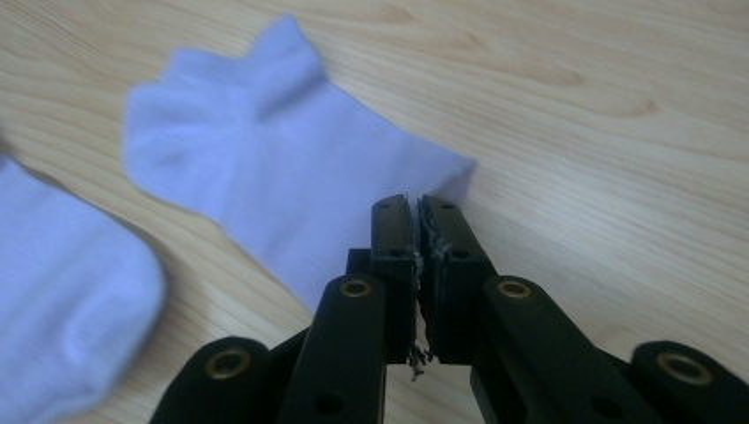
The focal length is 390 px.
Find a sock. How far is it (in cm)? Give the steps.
Pixel: (258, 147)
Endpoints: (228, 231), (340, 88)
Size in the image = sqrt((340 - 228)**2 + (231 - 88)**2) = 182 px
Physical size ~ 8.1 cm
Depth = focal length * physical size / size in the image = 390 * 8.1 / 182 = 17.4 cm
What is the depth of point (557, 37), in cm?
17.8
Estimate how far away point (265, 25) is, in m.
0.188
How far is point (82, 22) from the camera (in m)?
0.194
